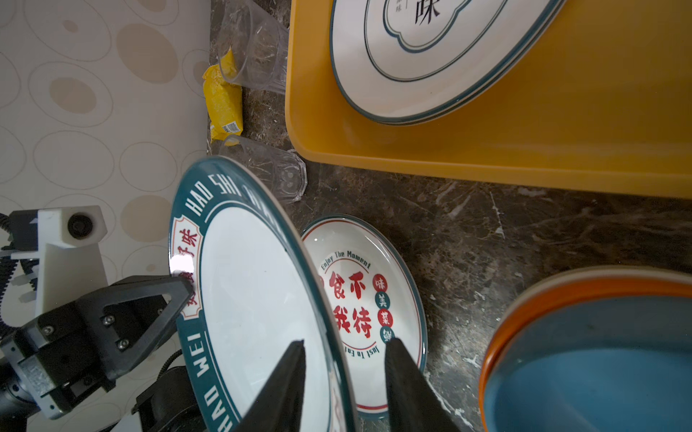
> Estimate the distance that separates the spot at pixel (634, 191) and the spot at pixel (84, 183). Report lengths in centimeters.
73.6
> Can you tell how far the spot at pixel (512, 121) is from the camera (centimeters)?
17.3
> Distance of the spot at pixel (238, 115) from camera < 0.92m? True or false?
True.
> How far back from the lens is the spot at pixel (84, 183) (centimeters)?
47.7
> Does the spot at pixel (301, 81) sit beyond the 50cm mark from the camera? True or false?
False.
